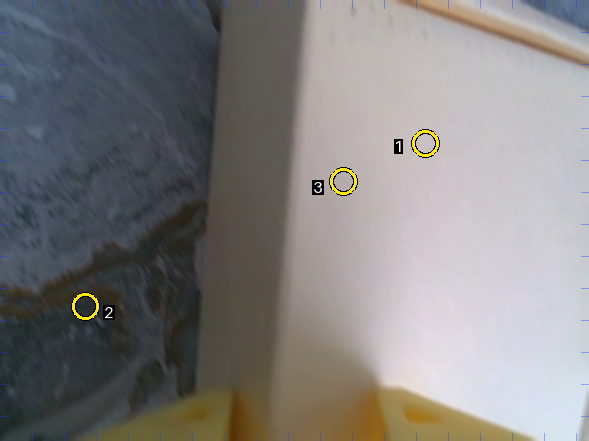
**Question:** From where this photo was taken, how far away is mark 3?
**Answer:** I'd say 3.1 inches.

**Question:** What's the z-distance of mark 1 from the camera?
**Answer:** About 3.4 inches.

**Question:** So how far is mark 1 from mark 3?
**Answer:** They're about 0.7 inches apart.

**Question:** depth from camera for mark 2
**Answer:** About 3.6 inches from the camera.

